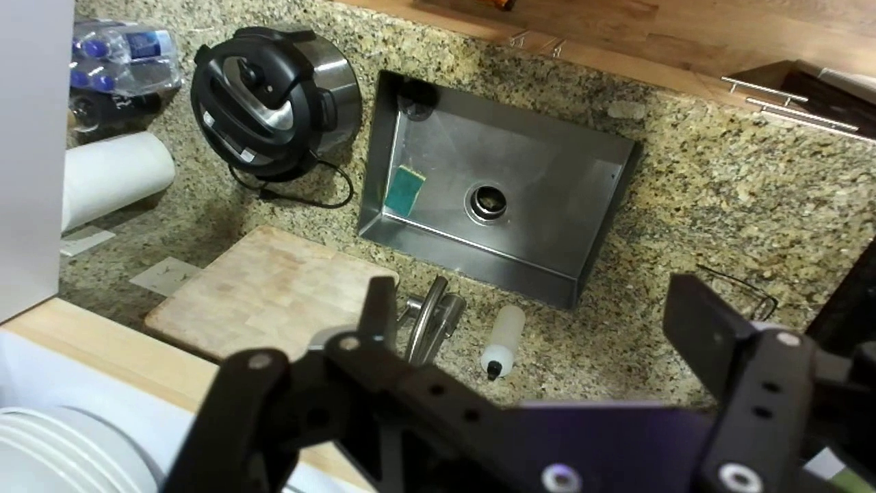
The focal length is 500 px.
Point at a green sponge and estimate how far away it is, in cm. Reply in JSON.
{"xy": [406, 191], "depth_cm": 122.0}
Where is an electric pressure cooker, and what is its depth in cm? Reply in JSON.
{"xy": [274, 103], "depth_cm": 79.0}
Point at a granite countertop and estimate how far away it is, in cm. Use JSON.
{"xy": [739, 191], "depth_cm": 86.4}
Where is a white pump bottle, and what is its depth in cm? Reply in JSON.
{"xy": [506, 333], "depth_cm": 103.1}
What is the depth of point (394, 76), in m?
1.032
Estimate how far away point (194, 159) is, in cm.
120.3
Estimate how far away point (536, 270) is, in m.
1.179
